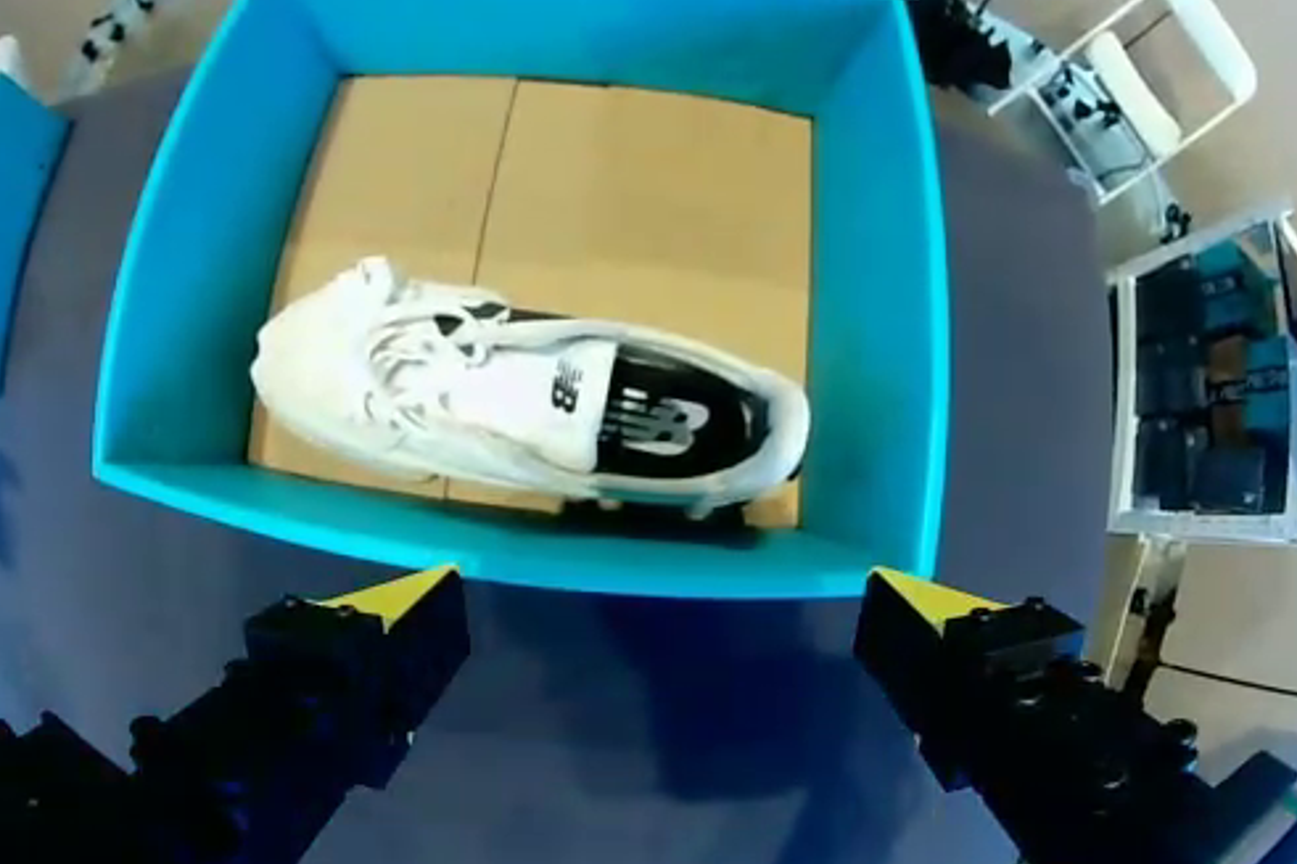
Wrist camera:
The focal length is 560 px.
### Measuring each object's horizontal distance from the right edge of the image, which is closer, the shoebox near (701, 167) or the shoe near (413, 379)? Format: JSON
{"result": "the shoebox"}

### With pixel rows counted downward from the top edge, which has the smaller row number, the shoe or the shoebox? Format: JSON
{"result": "the shoebox"}

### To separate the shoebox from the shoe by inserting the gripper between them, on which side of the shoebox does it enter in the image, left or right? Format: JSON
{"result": "left"}

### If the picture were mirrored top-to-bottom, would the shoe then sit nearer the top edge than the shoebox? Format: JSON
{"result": "yes"}

